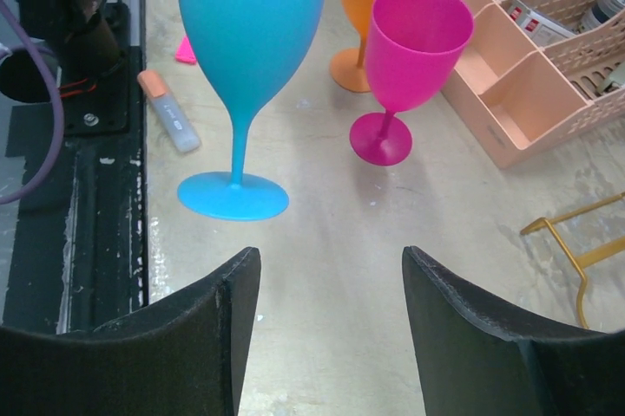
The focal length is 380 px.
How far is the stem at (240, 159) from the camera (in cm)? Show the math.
Actual size ≈ 4.4 cm
Opposite edges: (240, 186), (242, 119)
Size in the image = sqrt((242 - 240)^2 + (186 - 119)^2) = 67 px
Distance from the camera = focal length * actual size / size in the image = 380 * 4.4 / 67 = 25.0 cm
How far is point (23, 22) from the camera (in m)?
0.342
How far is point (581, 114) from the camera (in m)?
0.394
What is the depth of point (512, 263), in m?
0.397
